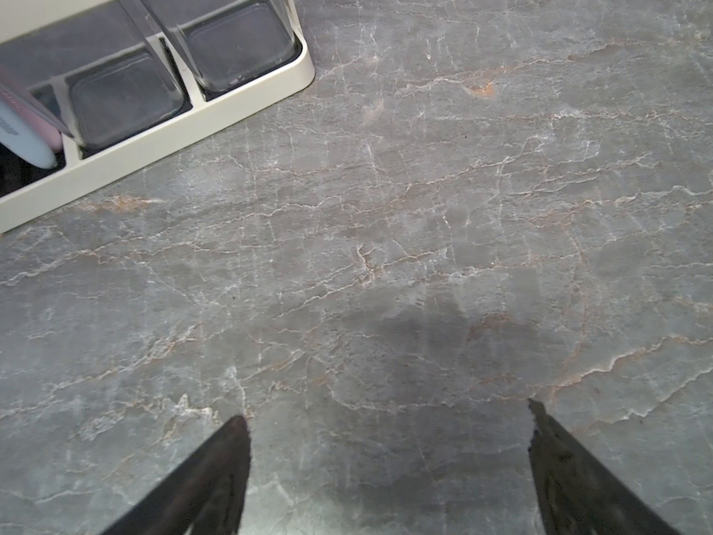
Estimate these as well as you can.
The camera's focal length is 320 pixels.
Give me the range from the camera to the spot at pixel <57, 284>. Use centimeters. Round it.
Close to 20 cm.
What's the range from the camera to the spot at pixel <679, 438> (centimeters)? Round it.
Its depth is about 14 cm.
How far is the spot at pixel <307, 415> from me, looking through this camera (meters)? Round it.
About 0.16 m from the camera.
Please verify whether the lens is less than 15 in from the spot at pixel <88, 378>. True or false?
true
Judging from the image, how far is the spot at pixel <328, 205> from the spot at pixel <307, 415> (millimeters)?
107 mm or so.
